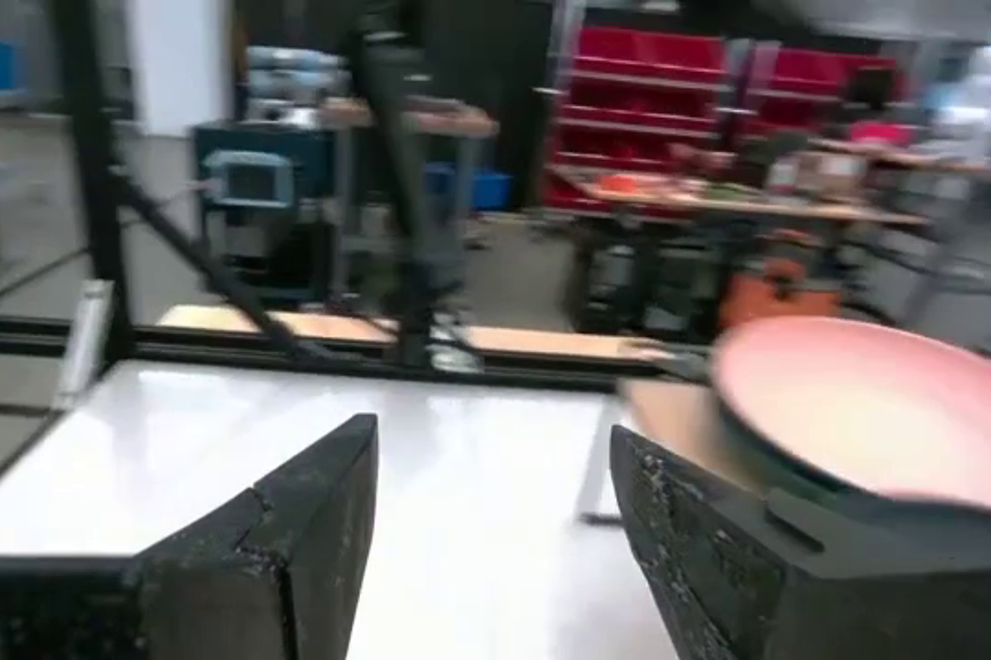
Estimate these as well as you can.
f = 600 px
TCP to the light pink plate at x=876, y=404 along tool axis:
250 mm
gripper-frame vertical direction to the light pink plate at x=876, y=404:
down
